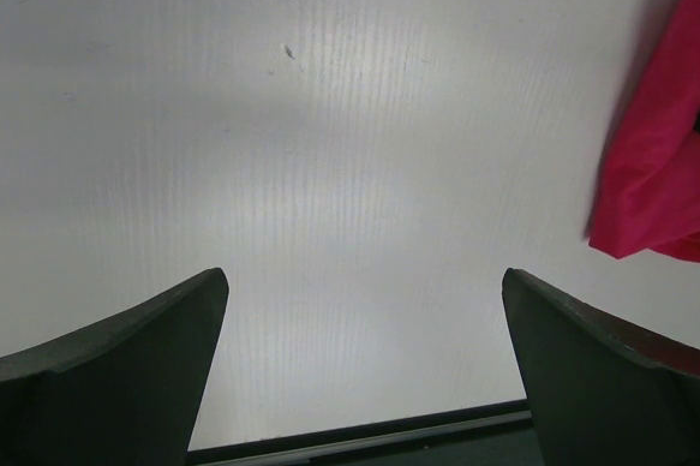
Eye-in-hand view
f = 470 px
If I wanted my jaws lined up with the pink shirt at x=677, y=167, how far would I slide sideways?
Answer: 227 millimetres to the right.
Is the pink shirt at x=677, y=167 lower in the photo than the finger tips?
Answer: No.
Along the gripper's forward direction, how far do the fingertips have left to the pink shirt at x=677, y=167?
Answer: 156 millimetres.
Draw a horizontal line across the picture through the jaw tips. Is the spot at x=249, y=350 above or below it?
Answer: Below.
